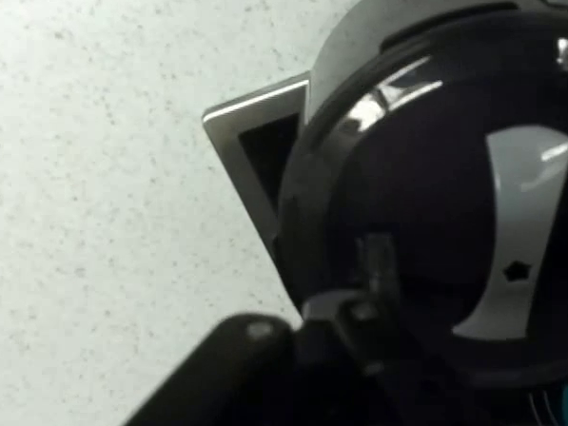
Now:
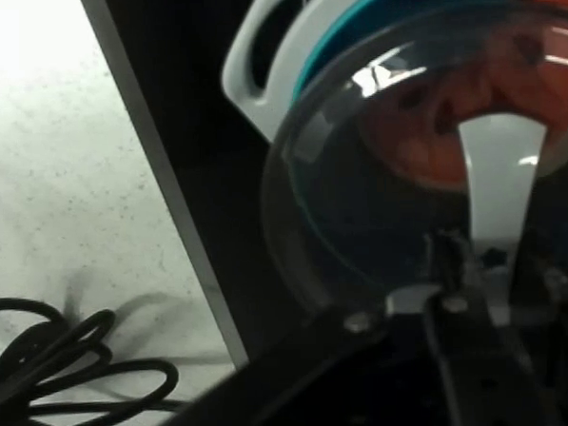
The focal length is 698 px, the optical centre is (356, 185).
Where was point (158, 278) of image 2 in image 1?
out of view
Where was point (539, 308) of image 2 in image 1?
on the gripper
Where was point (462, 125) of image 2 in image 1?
moved
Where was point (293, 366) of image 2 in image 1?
on the gripper
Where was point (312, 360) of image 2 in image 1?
on the gripper
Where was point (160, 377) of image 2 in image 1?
out of view
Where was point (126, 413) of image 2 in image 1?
out of view
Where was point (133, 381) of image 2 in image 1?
out of view
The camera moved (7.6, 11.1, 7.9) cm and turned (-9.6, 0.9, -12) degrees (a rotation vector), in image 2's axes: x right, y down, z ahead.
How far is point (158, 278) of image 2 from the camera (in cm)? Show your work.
Same point in image 1: out of view, so can't triangulate
Depth by eye ~ 34.6 cm
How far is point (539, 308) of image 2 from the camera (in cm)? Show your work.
Same point in image 1: it moves with the camera, so can't triangulate
Depth by eye ~ 14.0 cm
